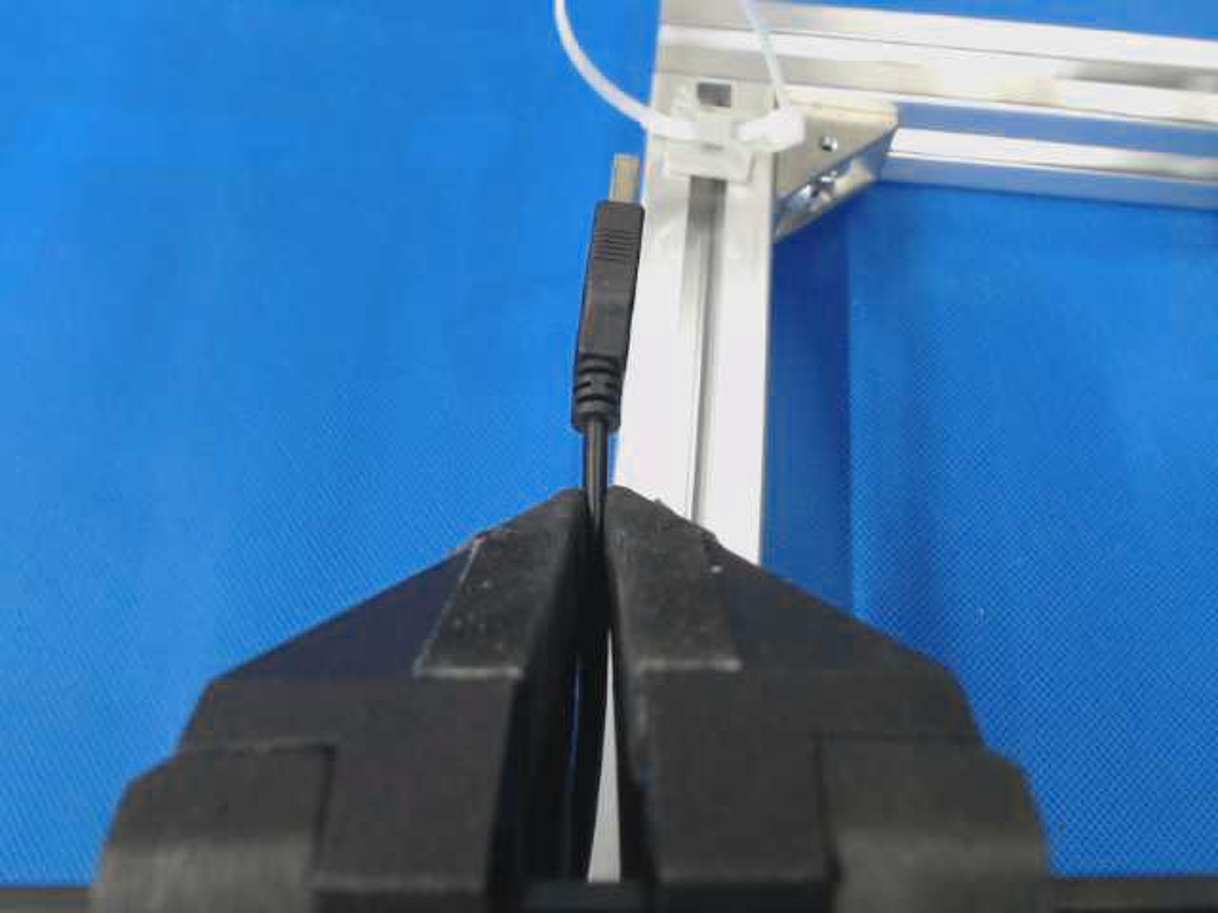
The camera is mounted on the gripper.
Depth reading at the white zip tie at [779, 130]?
26.9 cm
